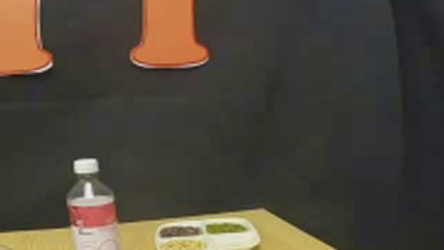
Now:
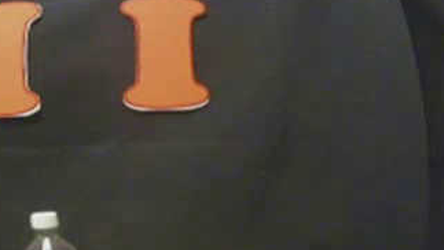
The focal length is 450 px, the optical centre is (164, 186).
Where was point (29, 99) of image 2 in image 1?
[42, 57]
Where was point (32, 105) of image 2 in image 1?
[45, 62]
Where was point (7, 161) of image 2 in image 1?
[21, 114]
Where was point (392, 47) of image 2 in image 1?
[375, 16]
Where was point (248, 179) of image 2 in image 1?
[243, 131]
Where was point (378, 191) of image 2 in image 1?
[359, 144]
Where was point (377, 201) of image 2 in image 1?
[357, 153]
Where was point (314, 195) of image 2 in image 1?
[301, 147]
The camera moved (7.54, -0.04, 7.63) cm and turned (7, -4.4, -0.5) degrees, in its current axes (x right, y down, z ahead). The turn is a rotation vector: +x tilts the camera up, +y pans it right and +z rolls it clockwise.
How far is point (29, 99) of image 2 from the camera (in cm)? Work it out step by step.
In image 1: (42, 57)
Lens distortion: too large to triangulate
Depth ≈ 76.5 cm
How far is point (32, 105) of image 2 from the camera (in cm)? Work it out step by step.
In image 1: (45, 62)
Lens distortion: too large to triangulate
Depth ≈ 76.6 cm
